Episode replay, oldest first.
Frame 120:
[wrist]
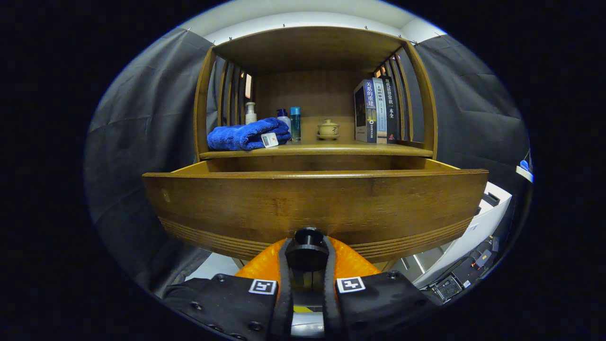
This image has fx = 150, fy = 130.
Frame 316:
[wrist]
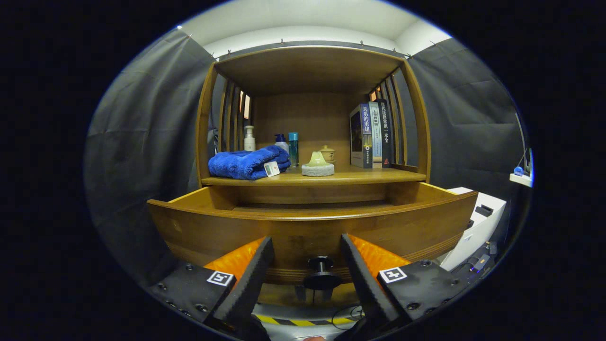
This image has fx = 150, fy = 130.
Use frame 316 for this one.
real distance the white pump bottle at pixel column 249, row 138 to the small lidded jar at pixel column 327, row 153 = 0.31 m
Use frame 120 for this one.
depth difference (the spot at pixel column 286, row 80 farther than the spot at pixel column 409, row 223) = 0.41 m
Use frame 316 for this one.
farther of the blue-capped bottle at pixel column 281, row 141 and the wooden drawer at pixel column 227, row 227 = the blue-capped bottle
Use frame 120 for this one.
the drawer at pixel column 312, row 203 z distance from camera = 0.14 m
